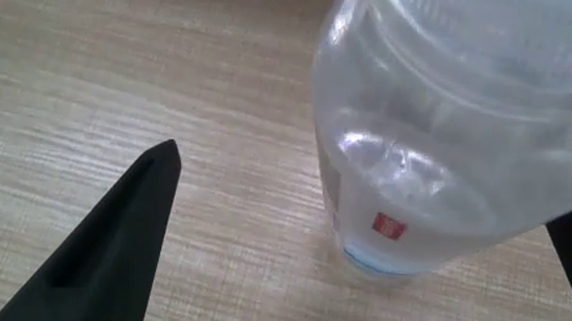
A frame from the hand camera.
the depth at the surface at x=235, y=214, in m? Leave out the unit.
0.238

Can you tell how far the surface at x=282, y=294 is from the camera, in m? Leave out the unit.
0.222

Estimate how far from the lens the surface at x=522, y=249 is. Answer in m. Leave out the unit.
0.224

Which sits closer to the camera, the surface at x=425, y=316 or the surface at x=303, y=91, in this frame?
surface at x=425, y=316

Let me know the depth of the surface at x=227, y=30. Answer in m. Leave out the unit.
0.280

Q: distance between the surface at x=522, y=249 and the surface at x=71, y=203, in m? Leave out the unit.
0.249

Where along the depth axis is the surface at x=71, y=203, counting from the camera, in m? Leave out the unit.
0.243

